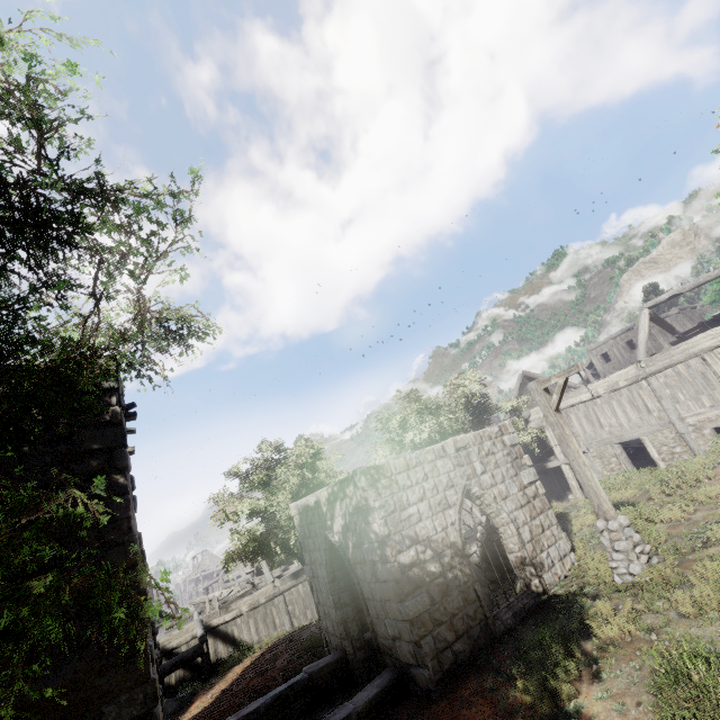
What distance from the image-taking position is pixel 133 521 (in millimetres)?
6773

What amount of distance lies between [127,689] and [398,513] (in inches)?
226

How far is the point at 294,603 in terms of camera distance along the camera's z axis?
23.5 m

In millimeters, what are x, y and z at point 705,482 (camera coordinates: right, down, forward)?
(10773, 3801, 11211)

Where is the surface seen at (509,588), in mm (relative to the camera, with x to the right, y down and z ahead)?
(4645, 7134, 11219)

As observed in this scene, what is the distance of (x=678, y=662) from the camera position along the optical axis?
5.02m

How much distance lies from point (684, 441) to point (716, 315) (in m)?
9.29

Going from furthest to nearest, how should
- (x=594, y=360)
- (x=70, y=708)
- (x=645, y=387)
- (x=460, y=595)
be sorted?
(x=594, y=360)
(x=645, y=387)
(x=460, y=595)
(x=70, y=708)

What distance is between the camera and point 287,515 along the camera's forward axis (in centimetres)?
1766

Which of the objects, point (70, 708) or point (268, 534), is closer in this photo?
point (70, 708)

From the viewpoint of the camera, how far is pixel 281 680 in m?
12.4

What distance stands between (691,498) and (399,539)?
9.29m

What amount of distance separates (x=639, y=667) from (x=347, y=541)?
20.9 feet

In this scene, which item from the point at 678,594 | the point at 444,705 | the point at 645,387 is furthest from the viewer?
the point at 645,387

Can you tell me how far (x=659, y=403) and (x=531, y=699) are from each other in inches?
648

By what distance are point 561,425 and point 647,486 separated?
622 centimetres

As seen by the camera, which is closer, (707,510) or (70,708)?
(70,708)

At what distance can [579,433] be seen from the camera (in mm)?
20594

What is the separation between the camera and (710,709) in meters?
4.45

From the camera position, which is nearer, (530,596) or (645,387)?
(530,596)

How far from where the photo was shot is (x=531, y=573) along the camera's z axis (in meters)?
9.70

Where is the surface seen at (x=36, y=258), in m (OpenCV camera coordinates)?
(-2.77, -0.87, 3.09)

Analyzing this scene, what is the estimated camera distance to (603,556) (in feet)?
32.4
